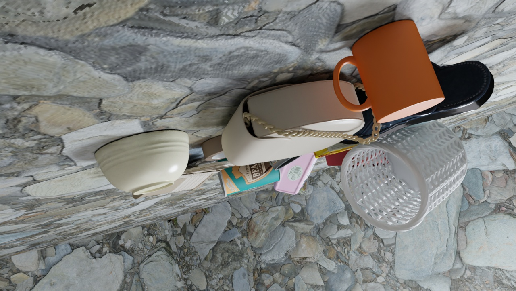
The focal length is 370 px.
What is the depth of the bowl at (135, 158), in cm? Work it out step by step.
Endpoints: (98, 166), (188, 139)
Physical size ≈ 15.3 cm
Size in the image = √((188 - 98)² + (166 - 139)²) = 94 px
Distance from the camera = focal length × physical size / size in the image = 370 × 15.3 / 94 = 60.2 cm
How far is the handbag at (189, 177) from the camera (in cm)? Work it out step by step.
Endpoints: (133, 196), (232, 165)
Physical size ≈ 22.3 cm
Size in the image = √((232 - 133)² + (196 - 165)²) = 104 px
Distance from the camera = focal length × physical size / size in the image = 370 × 22.3 / 104 = 79.3 cm
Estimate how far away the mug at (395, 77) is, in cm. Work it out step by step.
Endpoints: (335, 94), (429, 57)
Physical size ≈ 11.9 cm
Size in the image = √((429 - 335)² + (94 - 57)²) = 101 px
Distance from the camera = focal length × physical size / size in the image = 370 × 11.9 / 101 = 43.6 cm
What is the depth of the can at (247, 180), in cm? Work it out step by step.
Endpoints: (221, 186), (278, 170)
Physical size ≈ 15.0 cm
Size in the image = √((278 - 221)² + (186 - 170)²) = 59 px
Distance from the camera = focal length × physical size / size in the image = 370 × 15.0 / 59 = 94.1 cm
